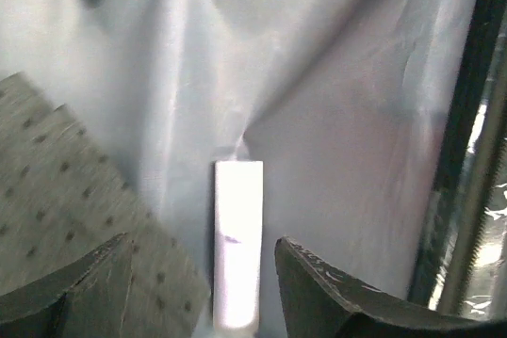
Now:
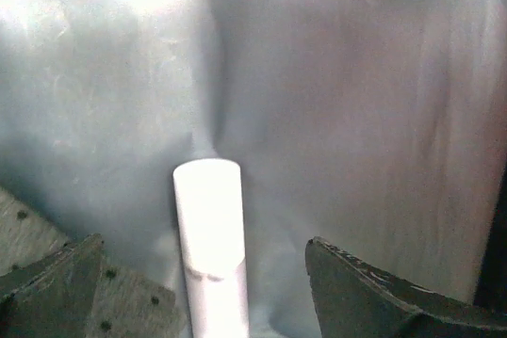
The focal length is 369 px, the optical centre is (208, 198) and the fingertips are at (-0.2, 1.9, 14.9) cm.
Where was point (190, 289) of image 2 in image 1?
[216, 264]
